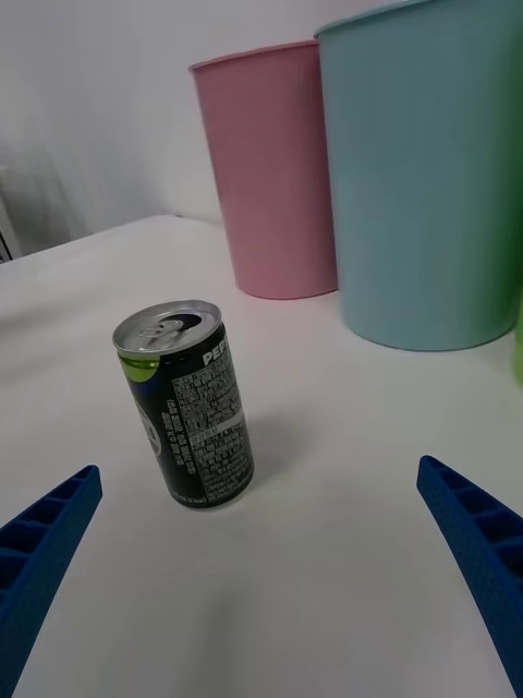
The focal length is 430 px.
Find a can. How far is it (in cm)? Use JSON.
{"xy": [180, 372], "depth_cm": 19.0}
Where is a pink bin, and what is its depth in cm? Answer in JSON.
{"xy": [264, 127], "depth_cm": 36.1}
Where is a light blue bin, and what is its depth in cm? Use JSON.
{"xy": [425, 129], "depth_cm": 25.5}
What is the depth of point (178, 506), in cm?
24.2
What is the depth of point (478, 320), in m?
0.318
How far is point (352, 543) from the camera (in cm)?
20.5
